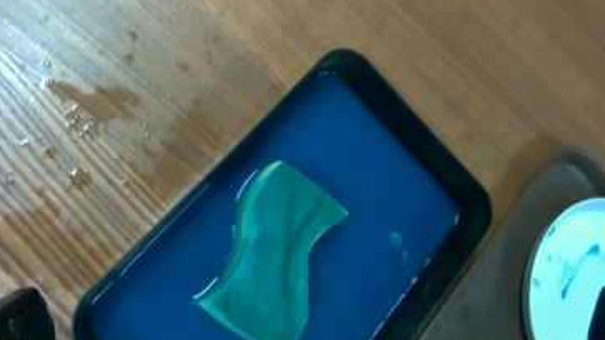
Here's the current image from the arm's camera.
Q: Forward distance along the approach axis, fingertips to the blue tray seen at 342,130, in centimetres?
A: 31.6
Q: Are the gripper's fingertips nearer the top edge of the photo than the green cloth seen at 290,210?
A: no
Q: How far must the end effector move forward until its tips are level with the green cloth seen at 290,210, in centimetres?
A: 25.9
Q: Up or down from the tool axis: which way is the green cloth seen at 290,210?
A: down
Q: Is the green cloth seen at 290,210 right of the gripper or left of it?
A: left
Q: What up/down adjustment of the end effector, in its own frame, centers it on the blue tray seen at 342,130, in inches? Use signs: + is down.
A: +4.8
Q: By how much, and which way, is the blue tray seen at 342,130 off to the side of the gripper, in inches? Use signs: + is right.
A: +0.6
